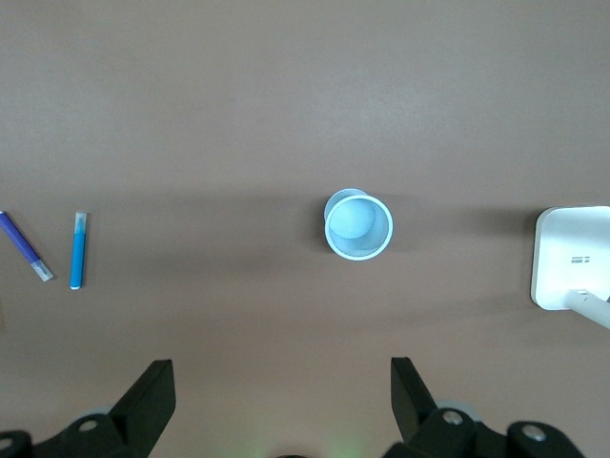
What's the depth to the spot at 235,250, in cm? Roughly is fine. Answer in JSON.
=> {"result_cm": 60}
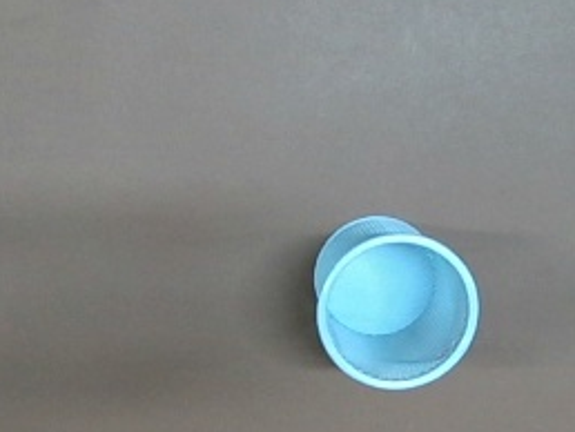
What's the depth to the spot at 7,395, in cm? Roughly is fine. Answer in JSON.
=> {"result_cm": 59}
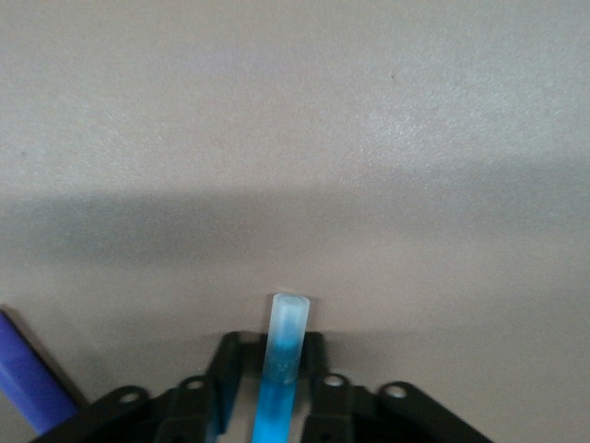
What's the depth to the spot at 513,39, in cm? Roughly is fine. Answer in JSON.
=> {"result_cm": 14}
